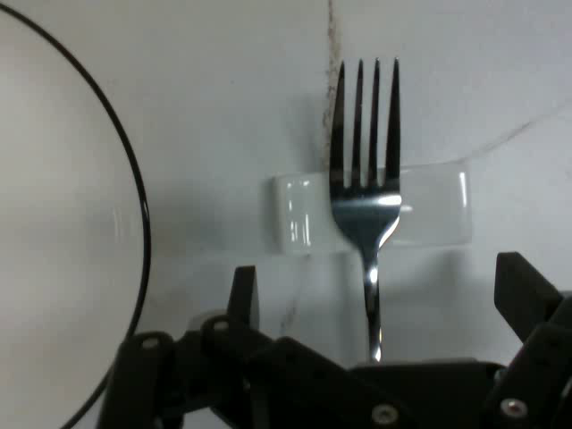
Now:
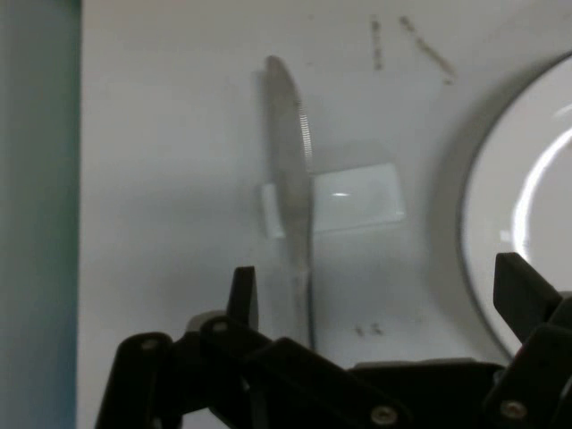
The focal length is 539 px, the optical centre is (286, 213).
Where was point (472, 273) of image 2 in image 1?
out of view
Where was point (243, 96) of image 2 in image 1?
out of view
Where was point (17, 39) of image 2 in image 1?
out of view
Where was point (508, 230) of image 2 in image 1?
out of view
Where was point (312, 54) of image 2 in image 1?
out of view
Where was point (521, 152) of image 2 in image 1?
out of view
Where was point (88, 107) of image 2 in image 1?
out of view
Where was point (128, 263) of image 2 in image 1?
out of view
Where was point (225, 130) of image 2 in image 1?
out of view
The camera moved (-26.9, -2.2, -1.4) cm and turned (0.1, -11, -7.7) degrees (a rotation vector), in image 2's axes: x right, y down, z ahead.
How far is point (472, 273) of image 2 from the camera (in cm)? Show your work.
Match in image 1: out of view, so can't triangulate
Estimated depth ≈ 27.2 cm
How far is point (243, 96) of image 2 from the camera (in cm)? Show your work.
Match in image 1: out of view, so can't triangulate
Estimated depth ≈ 32.0 cm
